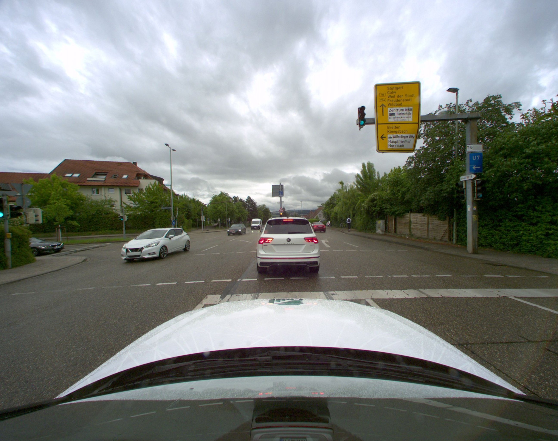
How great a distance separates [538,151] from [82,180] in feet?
180

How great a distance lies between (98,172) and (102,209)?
1213 cm

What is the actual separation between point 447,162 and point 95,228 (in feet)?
148

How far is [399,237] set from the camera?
16.6 m

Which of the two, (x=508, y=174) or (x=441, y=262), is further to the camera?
(x=508, y=174)

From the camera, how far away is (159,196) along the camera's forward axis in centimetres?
3532

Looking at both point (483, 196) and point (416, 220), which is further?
point (416, 220)

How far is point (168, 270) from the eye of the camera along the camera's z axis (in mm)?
7187

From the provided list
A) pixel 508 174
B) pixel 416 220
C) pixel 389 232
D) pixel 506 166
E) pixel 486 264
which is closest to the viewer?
pixel 486 264

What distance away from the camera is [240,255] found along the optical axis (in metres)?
9.73

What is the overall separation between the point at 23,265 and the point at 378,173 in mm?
27261

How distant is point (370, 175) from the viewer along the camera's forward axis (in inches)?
932

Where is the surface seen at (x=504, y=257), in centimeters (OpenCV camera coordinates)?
(866, 146, 814)

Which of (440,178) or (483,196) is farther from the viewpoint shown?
(440,178)

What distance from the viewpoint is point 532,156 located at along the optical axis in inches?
292

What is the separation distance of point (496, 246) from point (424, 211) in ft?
26.4

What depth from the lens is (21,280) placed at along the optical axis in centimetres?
694

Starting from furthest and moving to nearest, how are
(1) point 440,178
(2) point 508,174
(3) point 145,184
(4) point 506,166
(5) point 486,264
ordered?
(3) point 145,184 → (1) point 440,178 → (2) point 508,174 → (4) point 506,166 → (5) point 486,264

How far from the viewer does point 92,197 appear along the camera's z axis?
38.3m

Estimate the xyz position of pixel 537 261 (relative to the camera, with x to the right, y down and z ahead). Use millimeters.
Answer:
(8821, 1453, 7250)

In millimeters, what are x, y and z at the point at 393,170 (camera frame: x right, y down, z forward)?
(13568, -5934, 25571)

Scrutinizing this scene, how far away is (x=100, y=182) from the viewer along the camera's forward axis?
38.3m

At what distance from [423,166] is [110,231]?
42.1 meters
